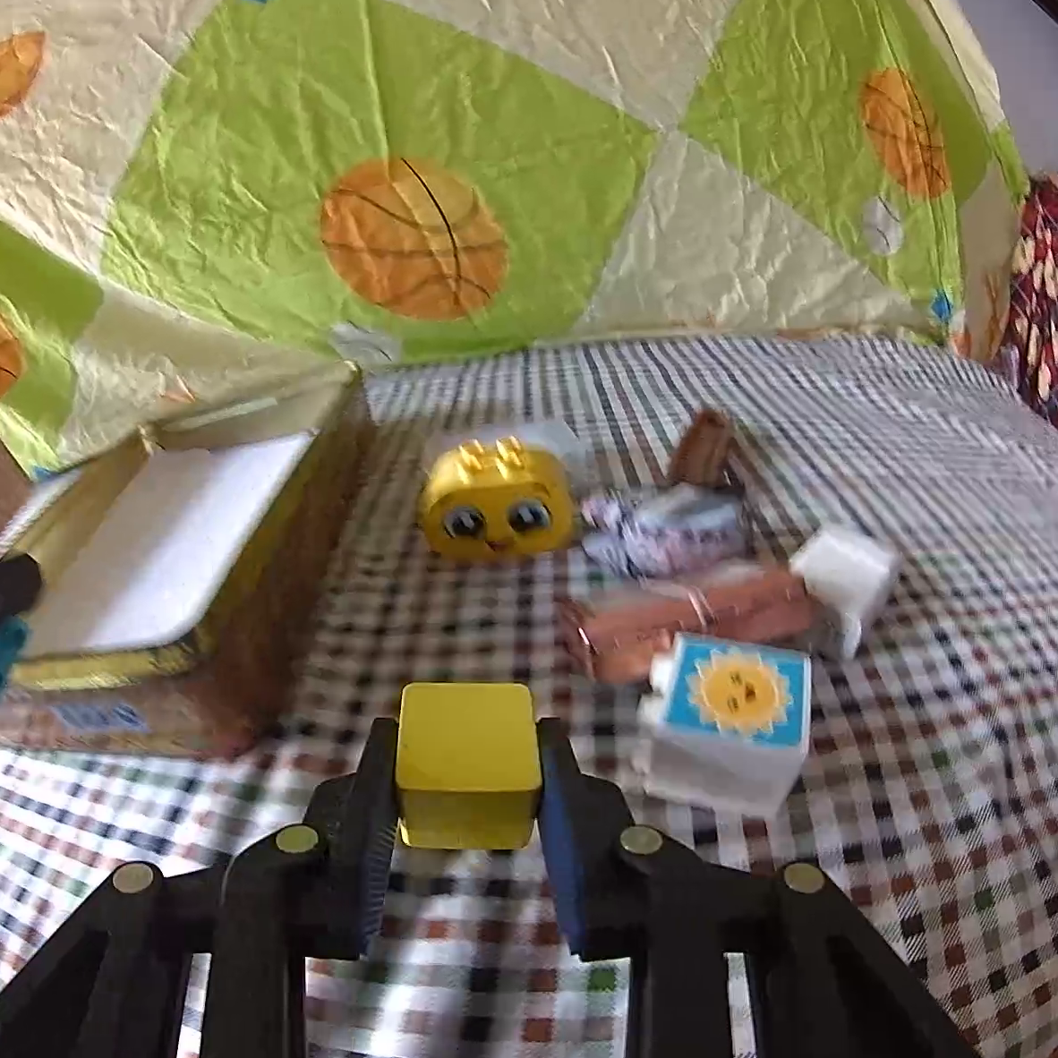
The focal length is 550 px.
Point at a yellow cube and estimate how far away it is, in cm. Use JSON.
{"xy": [468, 761], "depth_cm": 10.6}
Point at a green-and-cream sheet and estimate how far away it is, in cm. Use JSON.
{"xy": [100, 204], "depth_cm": 33.7}
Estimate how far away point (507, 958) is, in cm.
10.7
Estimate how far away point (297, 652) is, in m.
0.204
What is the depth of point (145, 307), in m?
0.429
